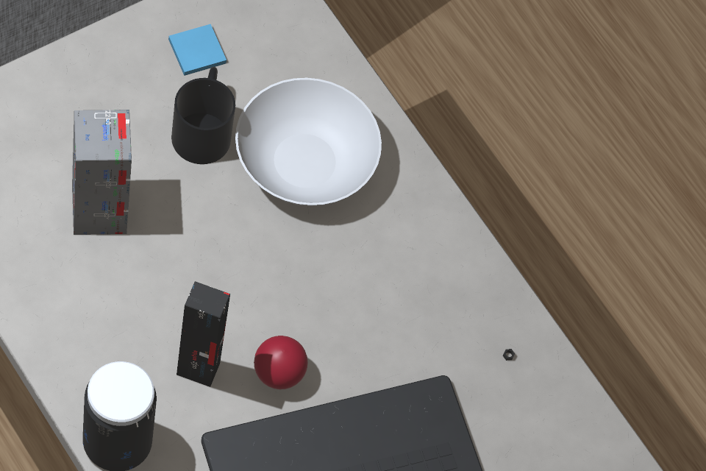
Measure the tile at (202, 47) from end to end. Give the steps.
True size ≈ 5.9 cm
Endpoints: (176, 55), (218, 43)
Size in the image = sqrt((218 - 176)^2 + (55 - 43)^2) = 44 px
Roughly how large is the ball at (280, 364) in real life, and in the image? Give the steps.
True size ≈ 6.5 cm
Endpoints: (280, 335), (280, 388)
Size in the image = 388 - 335 = 53 px
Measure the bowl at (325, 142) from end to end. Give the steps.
True size ≈ 18.8 cm
Endpoints: (235, 142), (381, 142)
Size in the image = 381 - 235 = 146 px
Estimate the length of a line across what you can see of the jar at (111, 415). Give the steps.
True size ≈ 8.3 cm
Endpoints: (84, 414), (154, 417)
Size in the image = sqrt((154 - 84)^2 + (417 - 414)^2) = 70 px
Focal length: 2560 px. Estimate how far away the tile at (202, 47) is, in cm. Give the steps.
Depth = focal length * true size / size in the image = 2560 * 5.9 / 44 = 343.3 cm
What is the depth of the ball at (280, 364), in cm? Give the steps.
Depth = focal length * true size / size in the image = 2560 * 6.5 / 53 = 314.0 cm
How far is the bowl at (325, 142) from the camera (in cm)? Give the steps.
Depth = focal length * true size / size in the image = 2560 * 18.8 / 146 = 329.6 cm
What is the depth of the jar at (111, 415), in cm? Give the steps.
Depth = focal length * true size / size in the image = 2560 * 8.3 / 70 = 303.5 cm
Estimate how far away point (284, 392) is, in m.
3.182
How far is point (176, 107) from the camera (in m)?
3.255
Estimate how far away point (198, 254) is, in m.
3.259
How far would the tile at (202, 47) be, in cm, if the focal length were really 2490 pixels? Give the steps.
Depth = focal length * true size / size in the image = 2490 * 5.9 / 44 = 333.9 cm
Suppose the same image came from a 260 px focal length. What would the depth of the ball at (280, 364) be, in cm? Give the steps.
Depth = focal length * true size / size in the image = 260 * 6.5 / 53 = 31.9 cm
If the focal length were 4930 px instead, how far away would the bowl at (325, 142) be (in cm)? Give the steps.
Depth = focal length * true size / size in the image = 4930 * 18.8 / 146 = 634.8 cm
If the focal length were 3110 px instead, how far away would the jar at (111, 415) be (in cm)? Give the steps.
Depth = focal length * true size / size in the image = 3110 * 8.3 / 70 = 368.8 cm
